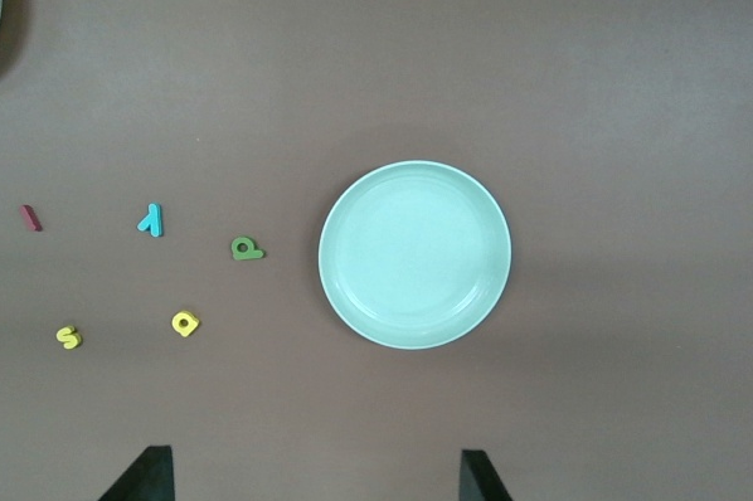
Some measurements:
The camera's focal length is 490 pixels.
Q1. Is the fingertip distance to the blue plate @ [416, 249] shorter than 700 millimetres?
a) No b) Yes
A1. b

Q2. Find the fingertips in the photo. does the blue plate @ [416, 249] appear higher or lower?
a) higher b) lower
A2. a

